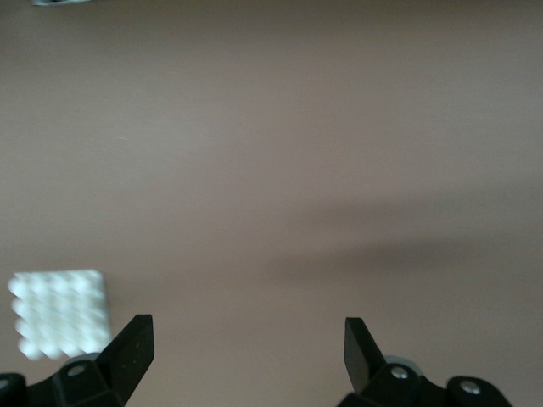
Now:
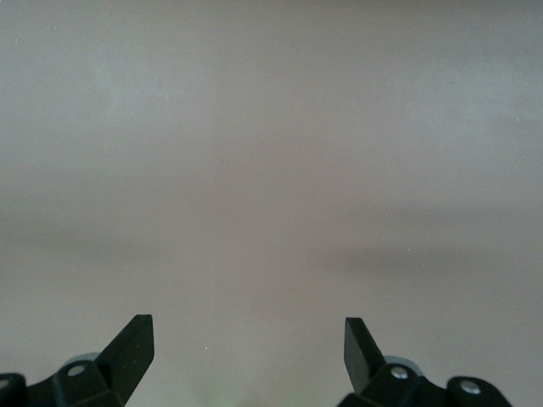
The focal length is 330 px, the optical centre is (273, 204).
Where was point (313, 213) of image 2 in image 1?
[530, 270]
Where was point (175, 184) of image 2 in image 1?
[355, 260]
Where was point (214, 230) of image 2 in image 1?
[408, 308]
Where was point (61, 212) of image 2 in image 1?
[221, 313]
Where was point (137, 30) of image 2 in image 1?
[296, 92]
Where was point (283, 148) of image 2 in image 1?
[484, 199]
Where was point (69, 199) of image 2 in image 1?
[230, 296]
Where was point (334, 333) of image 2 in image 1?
out of view
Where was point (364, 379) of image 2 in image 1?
on the gripper
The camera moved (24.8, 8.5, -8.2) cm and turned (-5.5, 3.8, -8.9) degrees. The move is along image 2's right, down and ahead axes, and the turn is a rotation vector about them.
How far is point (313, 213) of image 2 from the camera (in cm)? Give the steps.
Same point in image 1: (530, 270)
Lens distortion: small
Corrected for the turn = (530, 270) rotated by (5.5, -3.8, 8.9) degrees = (482, 270)
Shift in x = 482 - 313 = 169 px
Pixels from centre = 482 - 273 = 209 px
Depth = (focal length * move right - pixels from centre * move ahead) / shift = (330 * 24.8 - 209 * (-8.2)) / 169 = (8184 - (-1713.8)) / 169 = 9897.8 / 169 = 58.6 cm
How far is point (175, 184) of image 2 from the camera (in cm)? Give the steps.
Same point in image 1: (355, 260)
Lens distortion: small
Corrected for the turn = (355, 260) rotated by (5.5, -3.8, 8.9) degrees = (324, 237)
Shift in x = 324 - 175 = 149 px
Pixels from centre = 324 - 273 = 51 px
Depth = (focal length * move right - pixels from centre * move ahead) / shift = (330 * 24.8 - 51 * (-8.2)) / 149 = (8184 - (-418.2)) / 149 = 8602.2 / 149 = 57.7 cm
